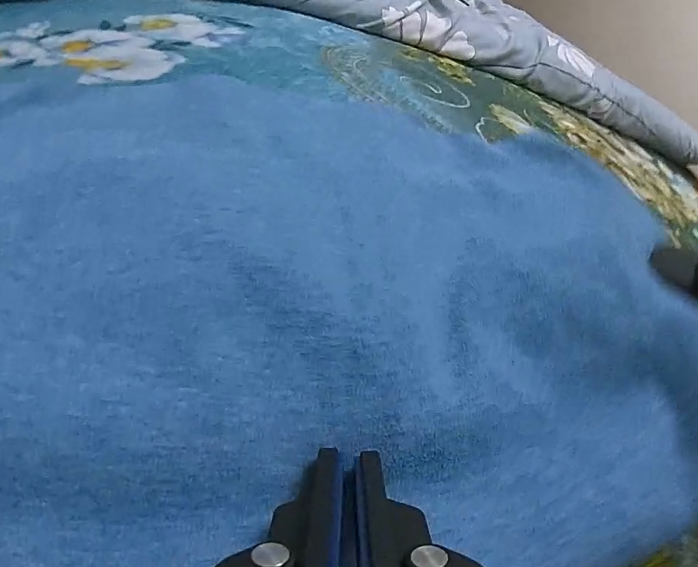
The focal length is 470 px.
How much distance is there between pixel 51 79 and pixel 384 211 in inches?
8.64

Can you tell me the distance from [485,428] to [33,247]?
0.476 feet

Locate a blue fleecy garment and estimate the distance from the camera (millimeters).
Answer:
(182, 300), 122 millimeters

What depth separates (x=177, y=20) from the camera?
0.329 metres

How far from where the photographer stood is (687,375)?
144 millimetres

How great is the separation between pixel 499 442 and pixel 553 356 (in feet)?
0.133

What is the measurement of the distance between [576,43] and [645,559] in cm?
284.1

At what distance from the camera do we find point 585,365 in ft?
0.495

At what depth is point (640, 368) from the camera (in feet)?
0.502

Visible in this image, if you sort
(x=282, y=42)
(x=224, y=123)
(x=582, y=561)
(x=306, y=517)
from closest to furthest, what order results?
1. (x=306, y=517)
2. (x=582, y=561)
3. (x=224, y=123)
4. (x=282, y=42)

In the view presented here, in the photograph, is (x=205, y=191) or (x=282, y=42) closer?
(x=205, y=191)

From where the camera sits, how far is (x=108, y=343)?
110 millimetres

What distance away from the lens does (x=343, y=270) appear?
14.2 centimetres

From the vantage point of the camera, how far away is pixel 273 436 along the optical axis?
0.110 metres

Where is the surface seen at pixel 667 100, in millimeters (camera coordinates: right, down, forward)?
(1546, -951, 1790)

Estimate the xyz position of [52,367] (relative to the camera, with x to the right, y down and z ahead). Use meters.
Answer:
(-0.075, 0.019, 0.101)

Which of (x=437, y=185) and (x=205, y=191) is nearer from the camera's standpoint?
(x=205, y=191)

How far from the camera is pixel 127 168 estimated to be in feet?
0.447

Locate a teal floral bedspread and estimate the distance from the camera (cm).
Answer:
(258,56), 31.5 cm
